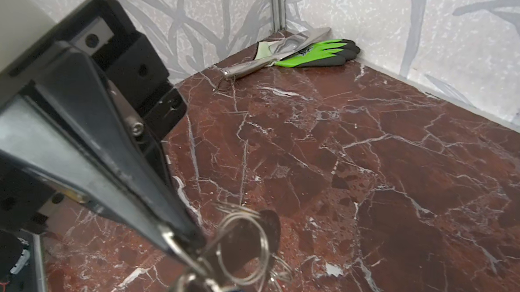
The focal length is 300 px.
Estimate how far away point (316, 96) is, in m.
0.616
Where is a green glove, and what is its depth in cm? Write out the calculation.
Location: (334, 51)
Edge pixels: (289, 57), (360, 50)
Size in pixels = sqrt((360 - 289)^2 + (57 - 50)^2) = 71 px
Actual size: about 15.8 cm
Depth = focal length * actual size / size in pixels = 300 * 15.8 / 71 = 66.8 cm
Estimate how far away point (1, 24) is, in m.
0.112
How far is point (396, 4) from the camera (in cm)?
58.0
